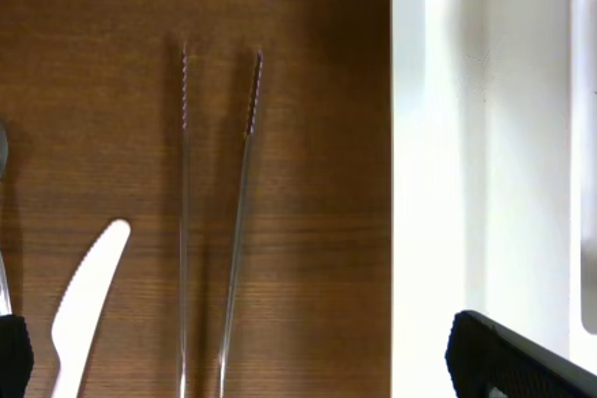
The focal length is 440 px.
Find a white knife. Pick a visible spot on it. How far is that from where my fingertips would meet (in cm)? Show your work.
Where the fingertips would meet: at (237, 337), depth ≈ 9.5 cm
White knife: at (75, 320), depth ≈ 23.7 cm
Forward = object depth - fingertip depth = 23.7 - 9.5 = 14.2 cm
Right of the fingertips ≈ -8.9 cm
Down from the fingertips ≈ 4.2 cm
Straight-line distance = √(forward² + right² + down²) = √(14.2² + (-8.9)² + 4.2²) = 17.3 cm
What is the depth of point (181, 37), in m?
0.245
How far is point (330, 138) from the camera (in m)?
0.252
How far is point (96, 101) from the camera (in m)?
0.241
